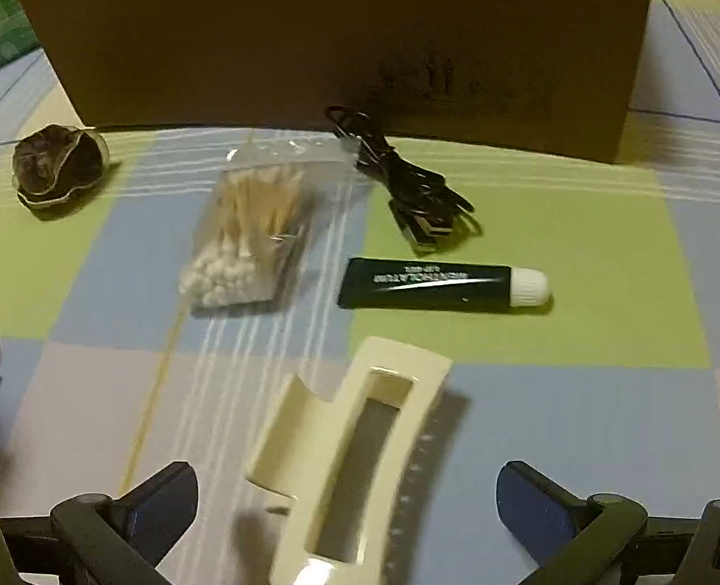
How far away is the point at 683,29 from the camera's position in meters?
0.343

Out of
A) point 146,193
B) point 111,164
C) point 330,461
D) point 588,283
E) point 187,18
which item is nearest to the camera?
point 330,461

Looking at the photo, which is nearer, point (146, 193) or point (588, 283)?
point (588, 283)

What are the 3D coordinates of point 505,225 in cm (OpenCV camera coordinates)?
(6.5, -3.1, 24.0)

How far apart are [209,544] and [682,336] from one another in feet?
0.646

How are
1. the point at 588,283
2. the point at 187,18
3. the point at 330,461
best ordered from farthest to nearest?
the point at 187,18, the point at 588,283, the point at 330,461

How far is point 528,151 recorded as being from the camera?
26.8cm

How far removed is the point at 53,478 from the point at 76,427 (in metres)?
0.024

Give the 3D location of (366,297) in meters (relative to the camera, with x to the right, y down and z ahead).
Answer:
(0.003, 0.002, 0.217)

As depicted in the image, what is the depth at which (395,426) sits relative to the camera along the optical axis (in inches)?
5.61

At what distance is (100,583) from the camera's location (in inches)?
2.45

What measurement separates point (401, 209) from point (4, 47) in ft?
1.606

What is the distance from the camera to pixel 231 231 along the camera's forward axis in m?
0.223

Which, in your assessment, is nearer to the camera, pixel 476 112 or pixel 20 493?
pixel 20 493

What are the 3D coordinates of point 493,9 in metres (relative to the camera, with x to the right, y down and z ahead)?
(0.058, -0.123, 0.210)

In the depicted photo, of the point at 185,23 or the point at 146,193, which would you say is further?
the point at 146,193

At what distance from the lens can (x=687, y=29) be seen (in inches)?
13.46

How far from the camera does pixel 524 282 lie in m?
0.201

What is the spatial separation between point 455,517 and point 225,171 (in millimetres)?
207

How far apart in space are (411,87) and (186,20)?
122 millimetres

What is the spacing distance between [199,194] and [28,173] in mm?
110

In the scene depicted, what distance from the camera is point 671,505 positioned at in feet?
0.510

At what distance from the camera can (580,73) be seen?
0.728 ft
